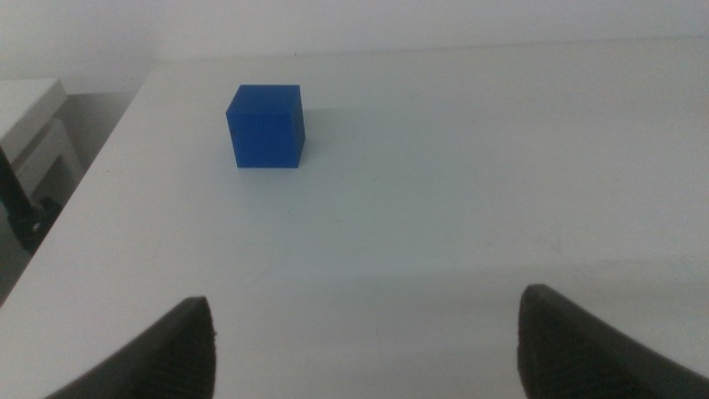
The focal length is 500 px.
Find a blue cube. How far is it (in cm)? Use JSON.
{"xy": [264, 112], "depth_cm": 36.4}
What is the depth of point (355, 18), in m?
0.574
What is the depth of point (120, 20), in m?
0.568
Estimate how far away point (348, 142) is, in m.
0.432
